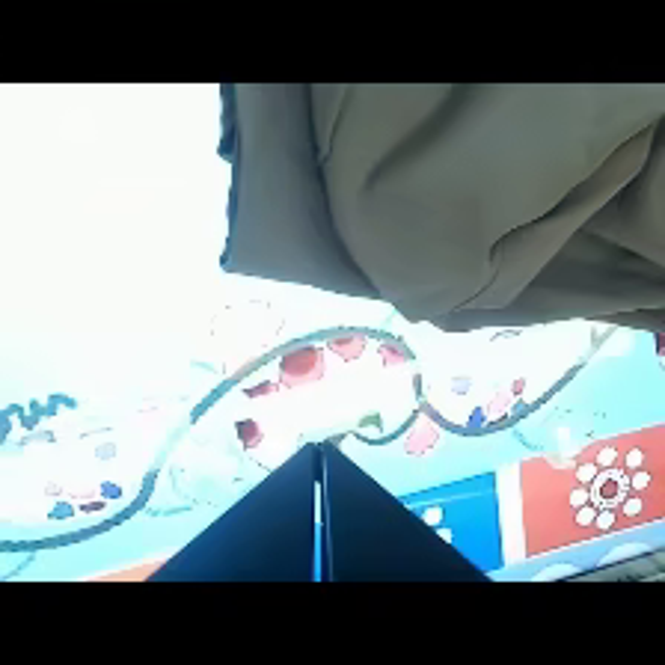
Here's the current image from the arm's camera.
Q1. How far away from the viewer does the surface at x=132, y=132 sit? [m] Tell me briefly.
A1. 0.331 m, roughly.

Q2. I'd like to know how much farther the surface at x=616, y=378 is than the surface at x=87, y=292 from where the camera is. [m] Tell me briefly.
A2. By about 0.072 m.

Q3. What's the camera's distance to the surface at x=301, y=369? [m] Tell me briefly.
A3. The surface at x=301, y=369 sits about 0.383 m away.

Q4. Guess how far the surface at x=129, y=402 is from the lens. [m] Tell me briefly.
A4. Roughly 0.371 m from the viewpoint.

